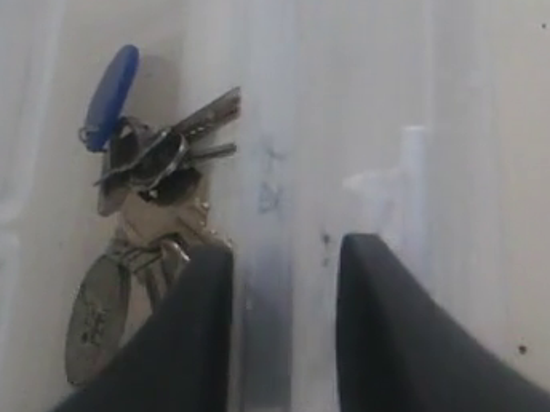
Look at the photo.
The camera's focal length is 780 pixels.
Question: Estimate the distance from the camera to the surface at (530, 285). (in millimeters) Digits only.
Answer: 221

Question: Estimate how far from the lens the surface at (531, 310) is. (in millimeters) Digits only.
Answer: 220

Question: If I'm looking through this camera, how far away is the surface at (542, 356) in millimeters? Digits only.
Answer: 215

